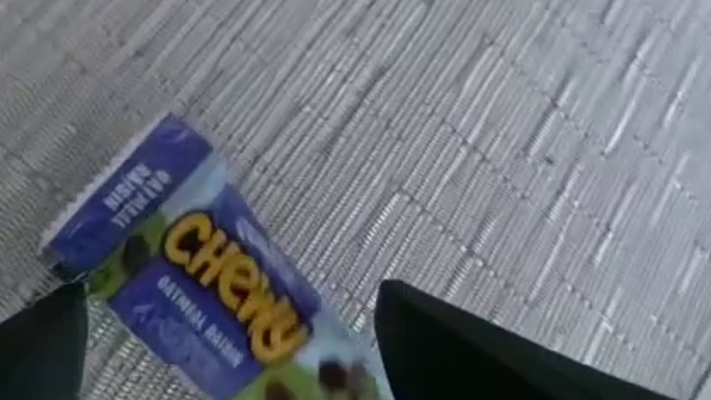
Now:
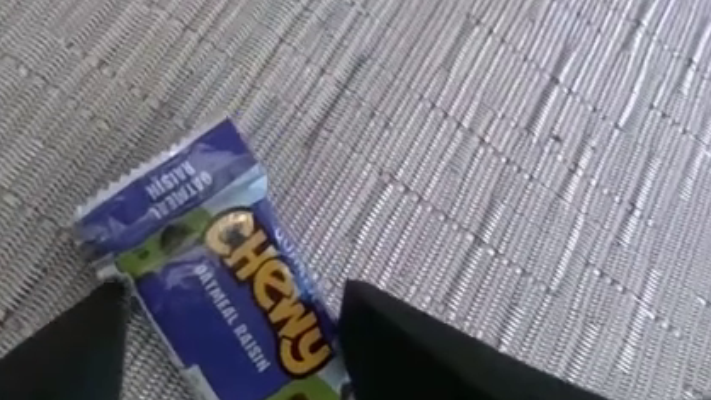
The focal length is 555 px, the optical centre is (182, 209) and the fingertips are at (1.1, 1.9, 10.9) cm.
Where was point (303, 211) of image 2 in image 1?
[315, 215]
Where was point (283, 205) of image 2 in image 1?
[295, 209]
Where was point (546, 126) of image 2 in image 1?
[542, 148]
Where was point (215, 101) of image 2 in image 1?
[243, 101]
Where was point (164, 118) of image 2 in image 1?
[193, 114]
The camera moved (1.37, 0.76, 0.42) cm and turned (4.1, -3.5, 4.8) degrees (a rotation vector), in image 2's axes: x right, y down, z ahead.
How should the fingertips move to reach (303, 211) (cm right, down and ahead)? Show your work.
Same point in image 1: (315, 215)
Lens distortion: small
Without the rotation = (315, 215) rotated by (-4.1, 3.5, -4.8) degrees = (354, 242)
Disparity in x = 354 - 303 = 51 px
Pixels from centre = 354 - 182 = 172 px
Depth = (focal length * move right - pixels from centre * move ahead) / disparity = (555 * 1.37 - 172 * 0.42) / 51 = (760.35 - 72.24) / 51 = 688.11 / 51 = 13.5 cm
Right of the camera = (x - centre x) * depth / focal length = (303 - 182) * 13.5 / 555 = 2.9 cm
Down from the camera = (y - centre y) * depth / focal length = (211 - 209) * 13.5 / 555 = 0.0 cm
From the fingertips = (right, down, depth) - fingertips = (2.9, 0.0, 13.5) - (1.1, 1.9, 10.9) = (1.8, -1.9, 2.6) cm
Would closing now pinch that exact spot? no
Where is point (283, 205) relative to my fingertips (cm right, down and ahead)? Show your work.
Same point in image 1: (295, 209)
Lens distortion: small
Without the rotation = (295, 209) rotated by (-4.1, 3.5, -4.8) degrees = (332, 238)
Disparity in x = 332 - 283 = 49 px
Pixels from centre = 332 - 182 = 150 px
Depth = (focal length * move right - pixels from centre * move ahead) / disparity = (555 * 1.37 - 150 * 0.42) / 49 = (760.35 - 63) / 49 = 697.35 / 49 = 14.2 cm
Right of the camera = (x - centre x) * depth / focal length = (283 - 182) * 14.2 / 555 = 2.6 cm
Down from the camera = (y - centre y) * depth / focal length = (205 - 209) * 14.2 / 555 = -0.1 cm
From the fingertips = (right, down, depth) - fingertips = (2.6, -0.1, 14.2) - (1.1, 1.9, 10.9) = (1.5, -2.0, 3.3) cm
Would closing now pinch that exact spot? no
